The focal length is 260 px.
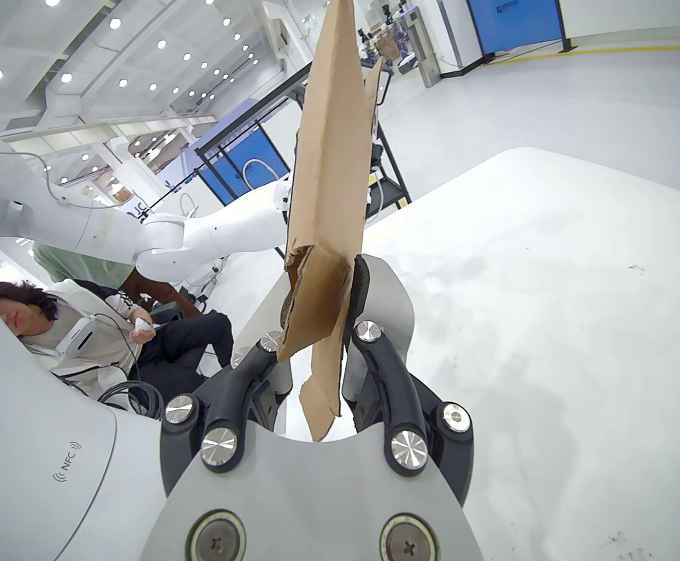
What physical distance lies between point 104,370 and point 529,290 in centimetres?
104.7

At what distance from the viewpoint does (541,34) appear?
2.40m

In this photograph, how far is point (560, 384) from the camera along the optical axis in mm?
217

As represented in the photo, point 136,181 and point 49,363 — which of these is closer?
point 49,363

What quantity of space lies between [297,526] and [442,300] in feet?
1.17

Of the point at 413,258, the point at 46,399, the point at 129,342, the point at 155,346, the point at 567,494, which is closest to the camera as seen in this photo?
the point at 567,494

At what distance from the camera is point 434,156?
2.20 meters

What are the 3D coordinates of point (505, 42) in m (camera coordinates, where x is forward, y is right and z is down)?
(2.823, 2.282, -2.832)

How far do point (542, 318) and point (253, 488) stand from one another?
0.34 meters

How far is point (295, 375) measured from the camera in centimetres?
40.4

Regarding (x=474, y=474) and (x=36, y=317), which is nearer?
(x=474, y=474)

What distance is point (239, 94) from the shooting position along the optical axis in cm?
501.3

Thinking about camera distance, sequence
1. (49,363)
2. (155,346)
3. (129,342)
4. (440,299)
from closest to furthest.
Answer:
(440,299)
(49,363)
(129,342)
(155,346)

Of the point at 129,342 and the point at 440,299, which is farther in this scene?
the point at 129,342

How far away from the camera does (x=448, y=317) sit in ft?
1.10

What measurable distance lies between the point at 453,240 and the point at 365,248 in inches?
7.53

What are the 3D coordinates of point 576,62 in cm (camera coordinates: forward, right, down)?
(198.8, 234.3, -190.6)

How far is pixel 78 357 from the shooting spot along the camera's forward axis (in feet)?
2.35

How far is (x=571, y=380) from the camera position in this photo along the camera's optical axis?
8.42 inches

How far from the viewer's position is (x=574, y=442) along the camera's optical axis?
185 mm

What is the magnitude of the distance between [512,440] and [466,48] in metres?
4.80

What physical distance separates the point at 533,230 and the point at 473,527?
363 mm

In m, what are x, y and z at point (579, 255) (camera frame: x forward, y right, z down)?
(0.287, 0.317, -0.019)
